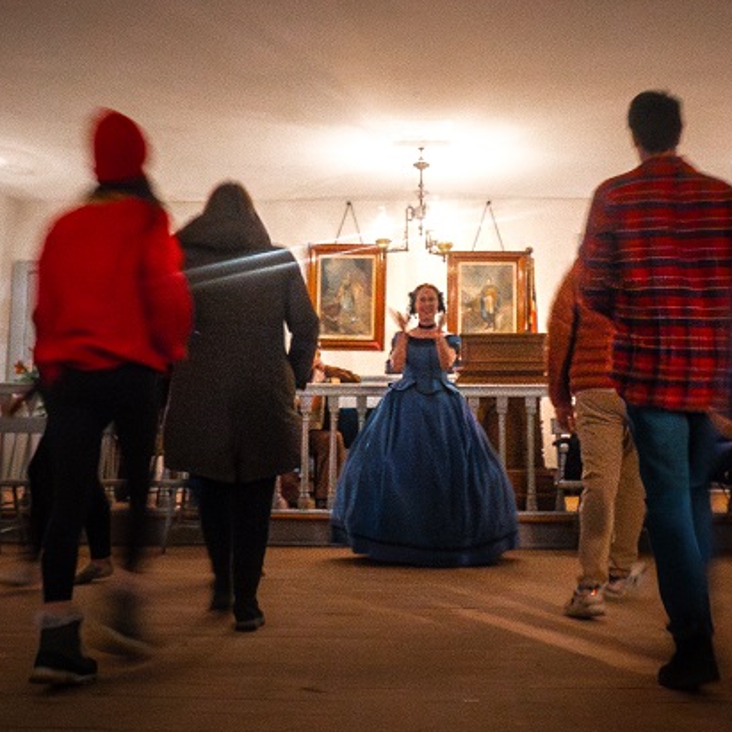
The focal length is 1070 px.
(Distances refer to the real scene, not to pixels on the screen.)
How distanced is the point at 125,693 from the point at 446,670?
747 millimetres

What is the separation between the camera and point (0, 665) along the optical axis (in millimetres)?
2684

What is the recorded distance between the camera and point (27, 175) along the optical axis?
34.3ft

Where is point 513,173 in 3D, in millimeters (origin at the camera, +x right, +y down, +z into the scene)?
(1435, -1863, 10227)

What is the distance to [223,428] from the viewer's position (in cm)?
313

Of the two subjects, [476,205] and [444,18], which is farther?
[476,205]

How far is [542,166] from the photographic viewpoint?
9923 mm

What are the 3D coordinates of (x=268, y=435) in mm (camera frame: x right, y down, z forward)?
(-280, 199, 3144)

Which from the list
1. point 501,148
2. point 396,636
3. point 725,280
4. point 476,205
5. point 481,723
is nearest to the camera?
point 481,723

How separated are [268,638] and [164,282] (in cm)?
116

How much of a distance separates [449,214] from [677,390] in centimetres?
931

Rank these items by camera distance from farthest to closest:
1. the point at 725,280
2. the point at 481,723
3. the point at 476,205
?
the point at 476,205, the point at 725,280, the point at 481,723

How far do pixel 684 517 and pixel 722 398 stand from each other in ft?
1.78

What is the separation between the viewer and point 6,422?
553cm

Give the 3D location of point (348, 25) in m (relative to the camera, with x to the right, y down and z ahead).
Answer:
(-0.10, -2.07, 6.46)

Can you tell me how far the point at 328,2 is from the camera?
613 cm

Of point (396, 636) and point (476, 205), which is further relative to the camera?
point (476, 205)

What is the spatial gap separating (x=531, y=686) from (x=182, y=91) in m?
6.34

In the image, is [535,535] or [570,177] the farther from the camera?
[570,177]

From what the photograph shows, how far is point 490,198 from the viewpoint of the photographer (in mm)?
11325

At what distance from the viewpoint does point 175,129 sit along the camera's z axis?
29.0ft

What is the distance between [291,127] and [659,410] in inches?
267

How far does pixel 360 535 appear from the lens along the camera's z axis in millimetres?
4912
